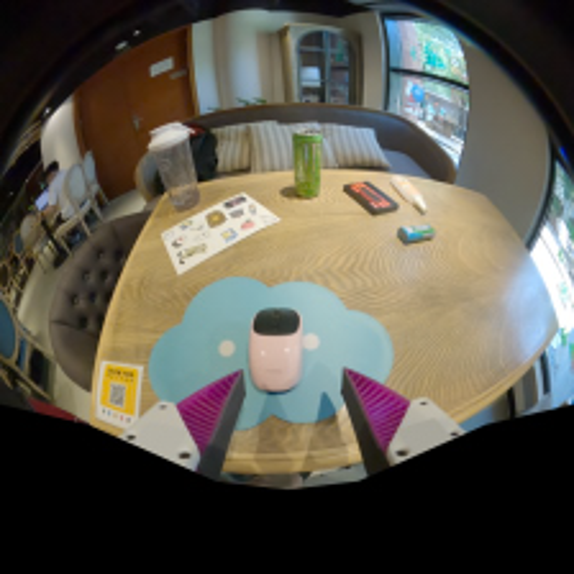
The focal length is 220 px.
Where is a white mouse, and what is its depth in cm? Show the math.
Pixel: (275, 336)
Edges: (249, 349), (301, 349)
Span in pixels = 301 - 249 = 52 px
Actual span ≈ 5.5 cm
Depth = focal length * actual span / span in pixels = 220 * 5.5 / 52 = 23.3 cm
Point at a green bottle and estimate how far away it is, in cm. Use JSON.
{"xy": [308, 147], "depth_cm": 36.9}
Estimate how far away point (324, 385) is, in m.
0.233
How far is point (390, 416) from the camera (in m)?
0.085
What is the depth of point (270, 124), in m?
1.085
